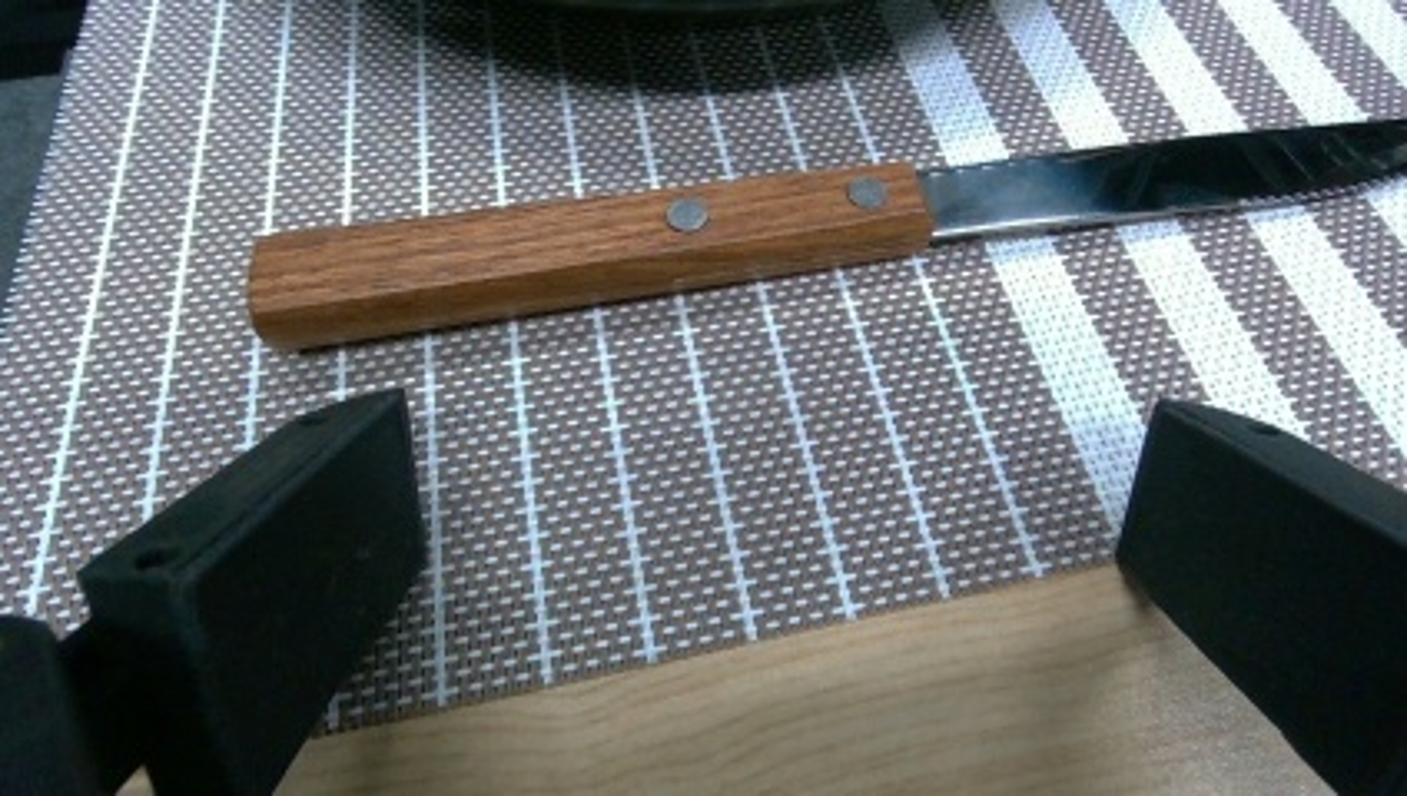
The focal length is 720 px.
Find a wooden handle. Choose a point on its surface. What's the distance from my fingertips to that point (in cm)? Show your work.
Where the fingertips would meet: at (765, 446), depth ≈ 11.4 cm
Wooden handle: at (379, 280), depth ≈ 9.9 cm
Ahead = object depth − fingertip depth = 9.9 − 11.4 = -1.5 cm
Right of the fingertips ≈ -5.4 cm
Down from the fingertips ≈ -2.4 cm
Distance = √(ahead² + right² + down²) = √((-1.5)² + (-5.4)² + (-2.4)²) = 6.1 cm
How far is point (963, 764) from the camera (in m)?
0.085
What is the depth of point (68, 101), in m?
0.131
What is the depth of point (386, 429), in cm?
7.8
